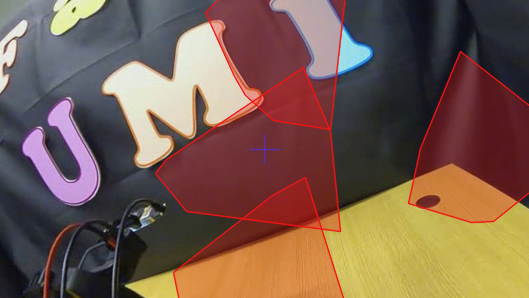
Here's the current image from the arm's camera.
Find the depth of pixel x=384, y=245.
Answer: 52.3cm
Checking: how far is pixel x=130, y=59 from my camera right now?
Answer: 76.9cm
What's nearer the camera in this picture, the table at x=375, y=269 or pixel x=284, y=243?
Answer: The table at x=375, y=269
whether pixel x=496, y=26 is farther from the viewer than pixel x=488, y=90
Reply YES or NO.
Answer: NO
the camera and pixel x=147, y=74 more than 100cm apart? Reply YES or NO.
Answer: NO
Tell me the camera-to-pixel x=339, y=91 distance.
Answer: 74.0cm
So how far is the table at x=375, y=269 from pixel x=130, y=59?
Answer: 87.2cm
